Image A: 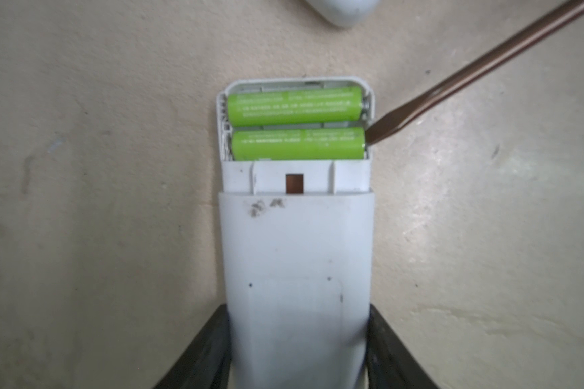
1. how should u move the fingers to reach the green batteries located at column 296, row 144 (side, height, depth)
The gripper-frame move from the fingertips to the green batteries located at column 296, row 144 is 0.1 centimeters right, 6.7 centimeters up and 0.9 centimeters forward.
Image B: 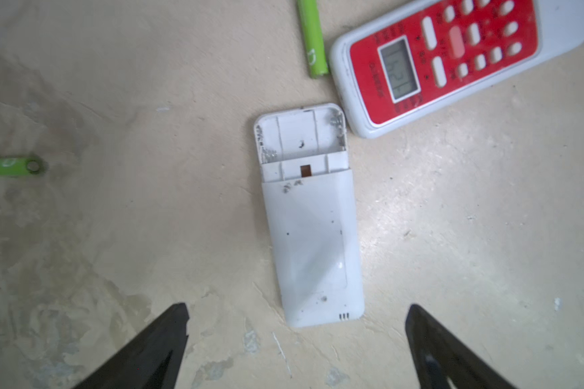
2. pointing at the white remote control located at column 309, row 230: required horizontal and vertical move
In the wrist camera view, aligning the jaws with the white remote control located at column 309, row 230 takes a move of 1.0 centimeters right and 0.6 centimeters up.
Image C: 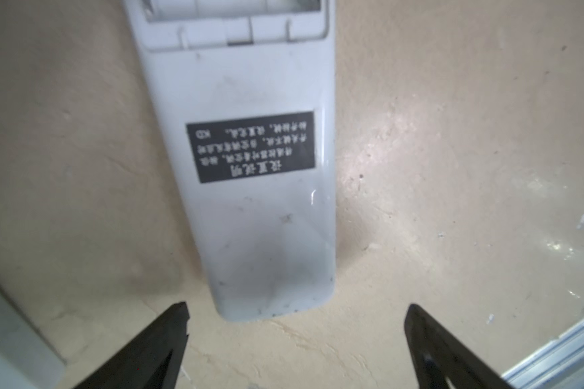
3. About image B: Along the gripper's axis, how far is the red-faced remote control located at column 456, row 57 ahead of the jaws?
The fingertips would draw even with the red-faced remote control located at column 456, row 57 after a forward move of 7.3 centimeters.
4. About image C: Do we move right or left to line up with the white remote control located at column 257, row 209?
With the gripper as reference, the white remote control located at column 257, row 209 sits to the left.
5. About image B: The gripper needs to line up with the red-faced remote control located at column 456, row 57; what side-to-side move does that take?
Compared with the fingertips, the red-faced remote control located at column 456, row 57 sits off to the side by 8.7 centimeters right.
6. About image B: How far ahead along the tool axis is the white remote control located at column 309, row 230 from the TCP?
The forward offset of the white remote control located at column 309, row 230 from the gripper's fingertips along the gripper's pointing direction is 4.9 centimeters.
